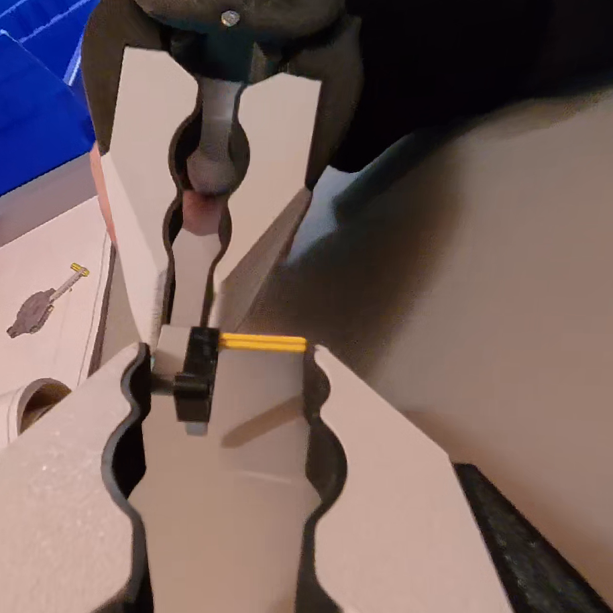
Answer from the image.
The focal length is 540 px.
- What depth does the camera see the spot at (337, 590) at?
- 6.7 cm.
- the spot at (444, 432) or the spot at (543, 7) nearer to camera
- The spot at (444, 432).
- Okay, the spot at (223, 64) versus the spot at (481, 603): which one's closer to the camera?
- The spot at (481, 603).
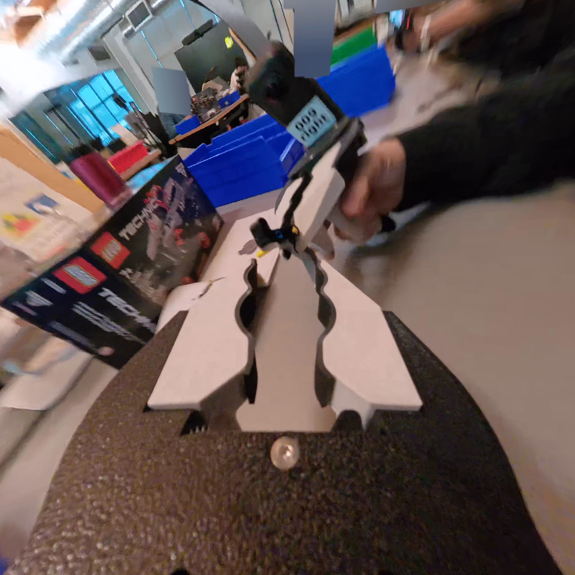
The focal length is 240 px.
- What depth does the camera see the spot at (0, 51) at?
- 428.1 cm.
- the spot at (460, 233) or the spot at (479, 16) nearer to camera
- The spot at (460, 233).
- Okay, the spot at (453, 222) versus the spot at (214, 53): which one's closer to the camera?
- The spot at (453, 222).
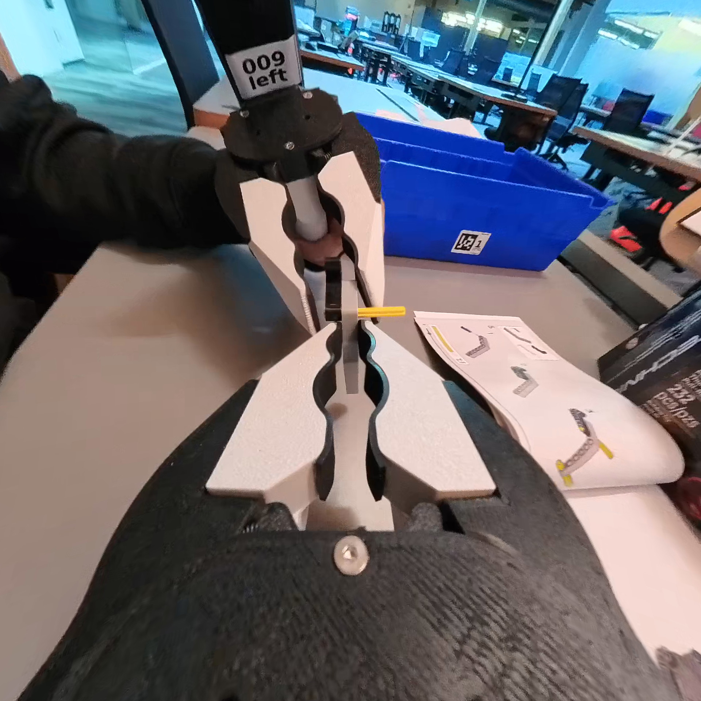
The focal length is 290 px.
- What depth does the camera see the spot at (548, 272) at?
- 41.4 cm.
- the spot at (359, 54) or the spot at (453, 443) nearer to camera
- The spot at (453, 443).
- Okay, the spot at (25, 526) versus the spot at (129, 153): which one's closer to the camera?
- The spot at (25, 526).
